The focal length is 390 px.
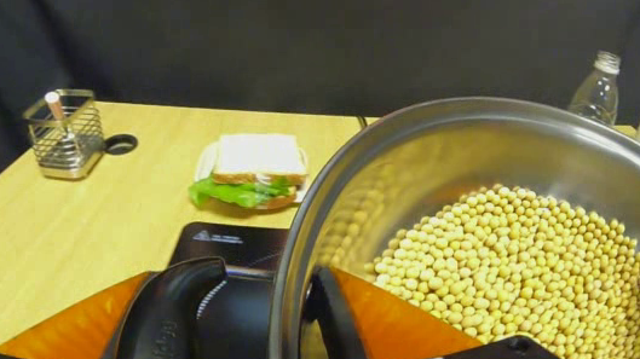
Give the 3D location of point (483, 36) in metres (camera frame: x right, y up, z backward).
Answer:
(0.291, 0.249, -0.569)

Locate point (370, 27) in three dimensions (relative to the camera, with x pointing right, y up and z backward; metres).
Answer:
(0.091, 0.267, -0.562)

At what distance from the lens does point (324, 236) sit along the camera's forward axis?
0.157 metres

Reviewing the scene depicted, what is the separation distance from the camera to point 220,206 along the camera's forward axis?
41.5 centimetres

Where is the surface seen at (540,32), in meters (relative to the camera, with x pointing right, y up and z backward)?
(0.413, 0.258, -0.557)

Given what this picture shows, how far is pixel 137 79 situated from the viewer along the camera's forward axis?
24.55 inches

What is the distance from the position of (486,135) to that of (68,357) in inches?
9.47

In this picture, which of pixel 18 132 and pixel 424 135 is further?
pixel 18 132

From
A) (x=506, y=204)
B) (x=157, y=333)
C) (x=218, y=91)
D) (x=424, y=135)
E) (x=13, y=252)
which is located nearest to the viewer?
(x=157, y=333)

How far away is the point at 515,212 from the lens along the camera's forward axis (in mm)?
235

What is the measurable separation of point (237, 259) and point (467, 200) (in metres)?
0.179

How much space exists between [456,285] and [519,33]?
0.569 meters

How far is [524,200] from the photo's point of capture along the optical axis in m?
0.243

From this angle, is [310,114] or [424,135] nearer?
[424,135]

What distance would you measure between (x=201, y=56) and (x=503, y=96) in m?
0.561

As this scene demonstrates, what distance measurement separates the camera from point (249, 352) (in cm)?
22.9

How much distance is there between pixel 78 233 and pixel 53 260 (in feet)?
0.153

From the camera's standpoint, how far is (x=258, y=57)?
0.599 meters

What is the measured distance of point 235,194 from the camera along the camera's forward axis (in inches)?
15.37

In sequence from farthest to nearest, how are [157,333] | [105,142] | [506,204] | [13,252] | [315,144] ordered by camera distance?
[315,144], [105,142], [13,252], [506,204], [157,333]

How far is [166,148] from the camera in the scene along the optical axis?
1.616 ft

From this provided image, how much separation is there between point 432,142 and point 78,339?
0.641ft

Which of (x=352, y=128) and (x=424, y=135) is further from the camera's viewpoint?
(x=352, y=128)
